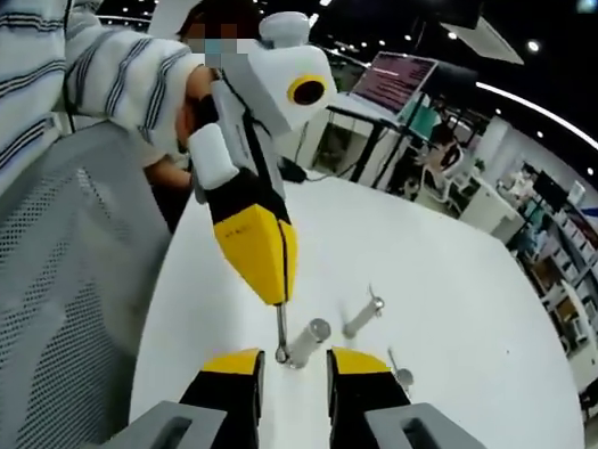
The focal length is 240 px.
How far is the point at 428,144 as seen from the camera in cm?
163.9

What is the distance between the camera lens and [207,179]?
0.108 meters

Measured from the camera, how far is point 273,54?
121 millimetres

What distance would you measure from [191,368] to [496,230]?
3.901 m

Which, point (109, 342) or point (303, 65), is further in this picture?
point (109, 342)

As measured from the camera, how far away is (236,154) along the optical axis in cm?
11.0

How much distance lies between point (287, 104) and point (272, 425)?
24.7 cm

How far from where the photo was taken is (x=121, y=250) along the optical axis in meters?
0.194

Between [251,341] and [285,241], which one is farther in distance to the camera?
[251,341]

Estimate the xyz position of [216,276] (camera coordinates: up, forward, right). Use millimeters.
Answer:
(-57, 253, -91)

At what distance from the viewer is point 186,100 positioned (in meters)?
0.158

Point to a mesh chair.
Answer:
(39, 308)

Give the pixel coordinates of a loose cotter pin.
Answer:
(279, 328)

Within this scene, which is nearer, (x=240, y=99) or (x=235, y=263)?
(x=235, y=263)

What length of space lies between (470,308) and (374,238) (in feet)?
0.803

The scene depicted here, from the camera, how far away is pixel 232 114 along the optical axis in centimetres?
12.4

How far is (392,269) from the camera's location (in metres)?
0.369

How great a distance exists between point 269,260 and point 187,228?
0.758 ft

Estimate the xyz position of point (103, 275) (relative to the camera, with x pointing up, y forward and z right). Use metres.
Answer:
(-0.043, 0.165, -0.180)
